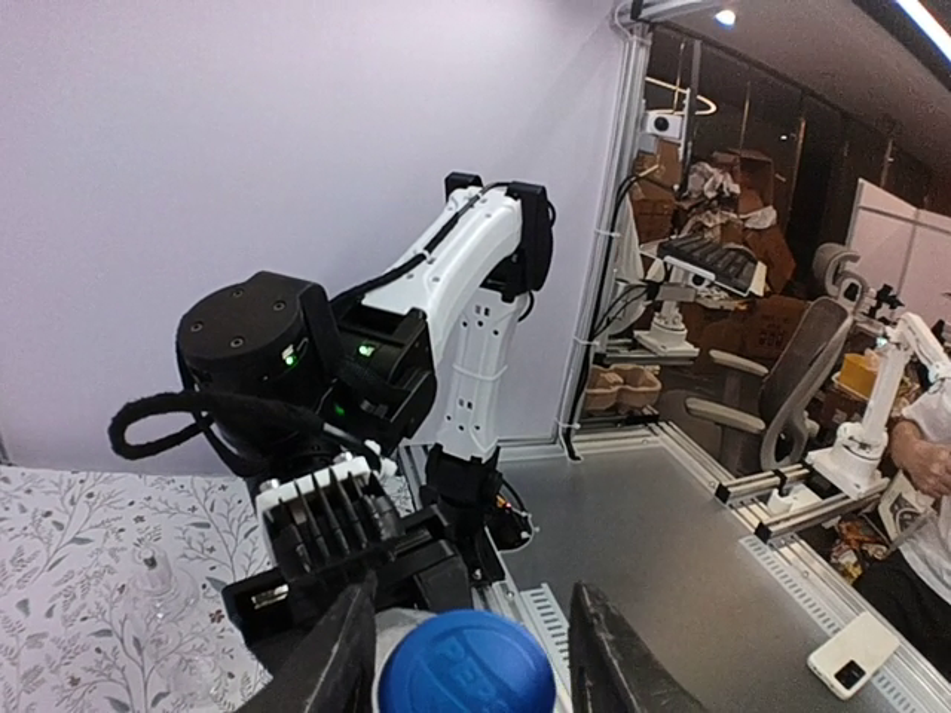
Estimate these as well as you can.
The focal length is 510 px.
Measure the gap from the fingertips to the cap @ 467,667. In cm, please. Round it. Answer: 2 centimeters
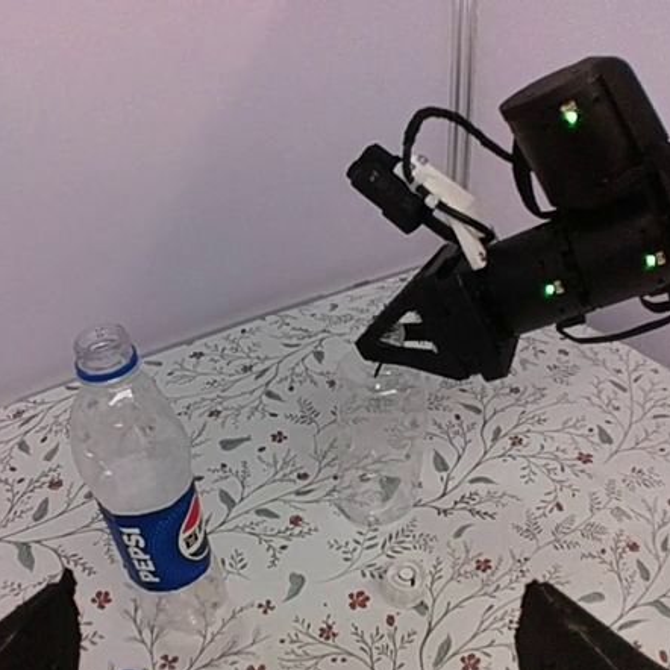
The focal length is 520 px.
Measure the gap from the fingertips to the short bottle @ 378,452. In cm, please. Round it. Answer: 40 centimeters
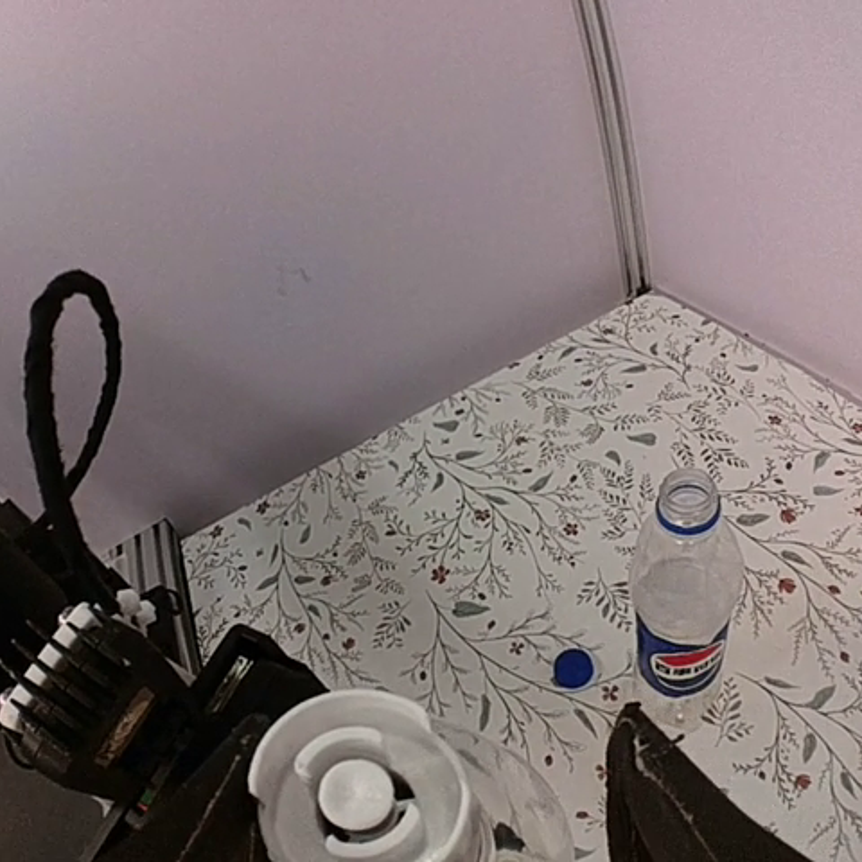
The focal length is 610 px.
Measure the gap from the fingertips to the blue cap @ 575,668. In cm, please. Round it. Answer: 38 centimeters
